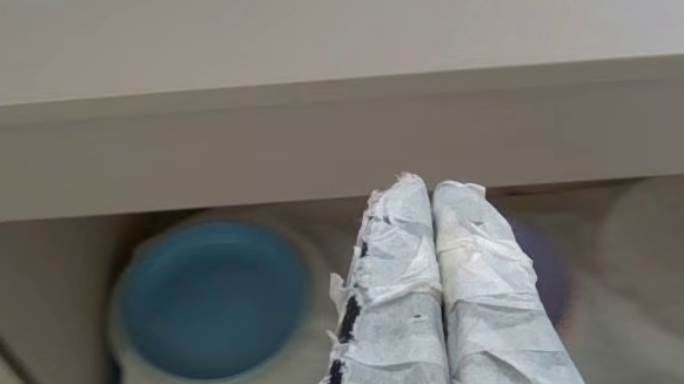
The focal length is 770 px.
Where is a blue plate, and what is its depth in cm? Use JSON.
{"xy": [210, 304], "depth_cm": 83.5}
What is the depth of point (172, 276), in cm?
85.0
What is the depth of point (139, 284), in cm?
82.9
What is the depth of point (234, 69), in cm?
40.9
